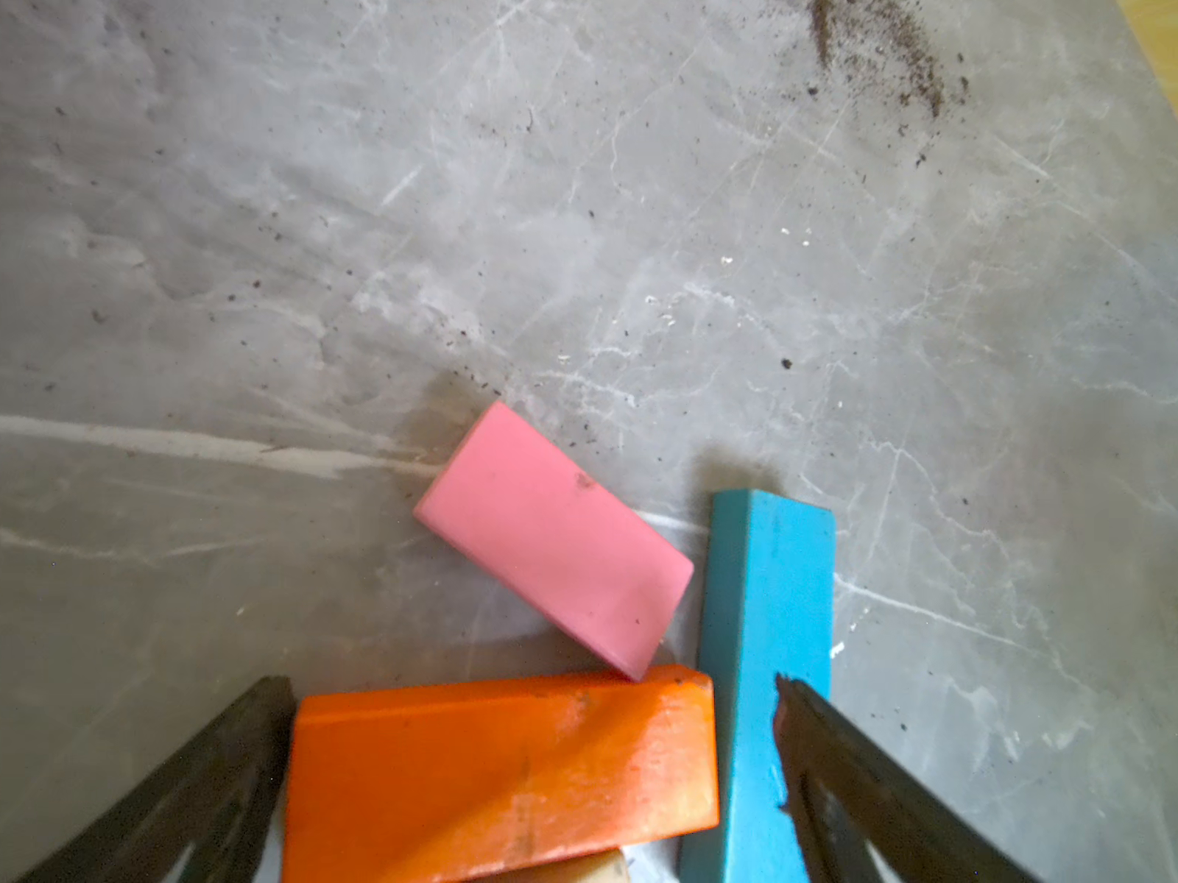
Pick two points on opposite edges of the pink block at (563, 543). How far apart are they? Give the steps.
Actual span ≈ 2.8 cm
Edges: (522, 597), (605, 490)
Span in pixels = √((605 - 522)² + (597 - 490)²) = 135 px
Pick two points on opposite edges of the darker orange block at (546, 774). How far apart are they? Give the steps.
Actual span ≈ 8.4 cm
Edges: (287, 797), (715, 760)
Span in pixels = √((715 - 287)² + (797 - 760)²) = 430 px
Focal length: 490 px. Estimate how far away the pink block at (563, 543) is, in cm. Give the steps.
Distance = focal length · actual span / span in pixels = 490 · 2.8 / 135 = 10.2 cm
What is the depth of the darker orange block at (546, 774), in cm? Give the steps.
Distance = focal length · actual span / span in pixels = 490 · 8.4 / 430 = 9.6 cm
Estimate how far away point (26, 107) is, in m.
0.10
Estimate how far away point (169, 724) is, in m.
0.09
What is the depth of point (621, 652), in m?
0.11
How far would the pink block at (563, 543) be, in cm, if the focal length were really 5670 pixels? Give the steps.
Distance = focal length · actual span / span in pixels = 5670 · 2.8 / 135 = 117.6 cm
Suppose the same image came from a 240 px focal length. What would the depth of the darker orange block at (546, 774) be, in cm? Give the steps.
Distance = focal length · actual span / span in pixels = 240 · 8.4 / 430 = 4.7 cm
